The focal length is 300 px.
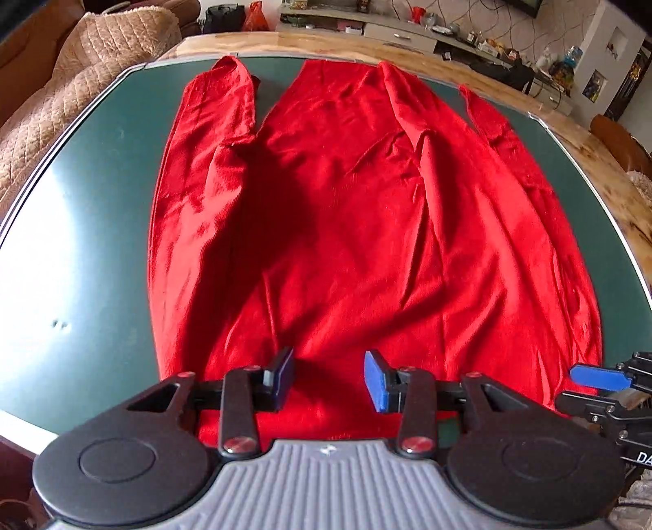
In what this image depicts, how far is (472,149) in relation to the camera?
12.74 inches

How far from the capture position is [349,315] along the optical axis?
0.18 m

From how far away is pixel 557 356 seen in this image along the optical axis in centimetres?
18.5

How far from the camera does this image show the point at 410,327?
187mm

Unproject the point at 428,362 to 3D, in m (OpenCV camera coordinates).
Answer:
(0.061, 0.049, 0.177)

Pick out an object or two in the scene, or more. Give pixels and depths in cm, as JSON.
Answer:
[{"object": "green counter", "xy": [94, 212], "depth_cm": 20.2}]

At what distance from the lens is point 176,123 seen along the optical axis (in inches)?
10.62

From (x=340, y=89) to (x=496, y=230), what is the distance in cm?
27.5

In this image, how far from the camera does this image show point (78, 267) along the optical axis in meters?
0.17

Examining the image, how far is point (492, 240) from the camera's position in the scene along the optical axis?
9.40 inches

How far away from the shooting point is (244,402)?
78 millimetres

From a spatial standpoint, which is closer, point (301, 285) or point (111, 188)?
point (301, 285)

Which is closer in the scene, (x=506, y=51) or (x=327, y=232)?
(x=327, y=232)

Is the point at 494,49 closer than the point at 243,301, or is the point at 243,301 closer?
the point at 243,301

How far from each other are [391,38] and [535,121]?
1500 mm

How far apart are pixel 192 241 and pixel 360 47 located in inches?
25.70

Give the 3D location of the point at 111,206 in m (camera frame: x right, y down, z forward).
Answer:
(-0.190, -0.066, 0.207)

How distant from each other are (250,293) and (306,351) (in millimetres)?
49
